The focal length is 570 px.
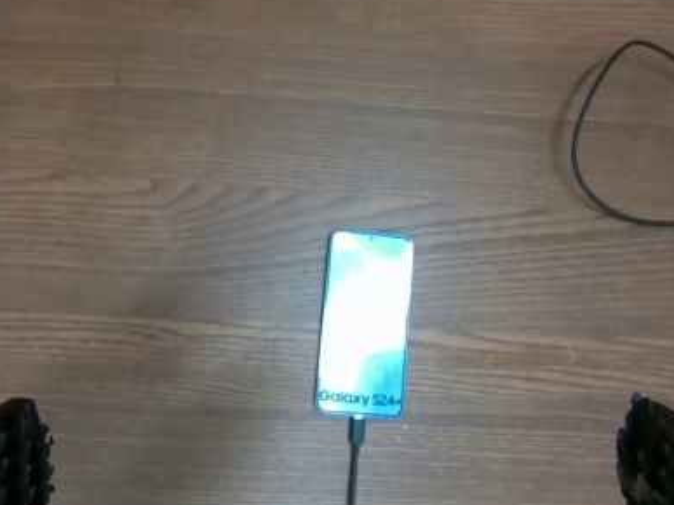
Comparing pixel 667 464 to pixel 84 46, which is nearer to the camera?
pixel 667 464

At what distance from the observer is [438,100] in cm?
55.3

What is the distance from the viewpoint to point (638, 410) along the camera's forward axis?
95 millimetres

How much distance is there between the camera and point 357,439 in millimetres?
483

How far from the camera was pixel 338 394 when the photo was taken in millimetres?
483

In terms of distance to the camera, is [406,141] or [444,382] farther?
[406,141]

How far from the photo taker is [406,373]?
1.650ft

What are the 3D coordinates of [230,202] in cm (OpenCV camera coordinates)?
(-9.5, -4.5, 50.3)

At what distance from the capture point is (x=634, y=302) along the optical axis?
55.0 centimetres

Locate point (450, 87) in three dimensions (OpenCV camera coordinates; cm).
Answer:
(11.1, -16.3, 55.8)

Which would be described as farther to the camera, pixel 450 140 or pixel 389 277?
pixel 450 140

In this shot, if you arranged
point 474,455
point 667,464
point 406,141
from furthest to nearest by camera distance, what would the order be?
point 406,141
point 474,455
point 667,464

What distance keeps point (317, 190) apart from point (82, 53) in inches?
9.86

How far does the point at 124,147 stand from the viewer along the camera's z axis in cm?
49.7

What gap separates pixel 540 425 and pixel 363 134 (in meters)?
0.309

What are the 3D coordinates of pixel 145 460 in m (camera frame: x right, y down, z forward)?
(-0.155, 0.168, 0.458)

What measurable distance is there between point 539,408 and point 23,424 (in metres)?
0.501

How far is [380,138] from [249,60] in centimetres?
14.5

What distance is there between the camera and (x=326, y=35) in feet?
1.791

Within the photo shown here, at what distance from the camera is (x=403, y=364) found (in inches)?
19.51

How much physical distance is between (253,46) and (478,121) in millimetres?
230

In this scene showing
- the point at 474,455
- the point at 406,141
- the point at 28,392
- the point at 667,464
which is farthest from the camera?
the point at 406,141

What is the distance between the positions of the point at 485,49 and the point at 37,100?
43.1 cm
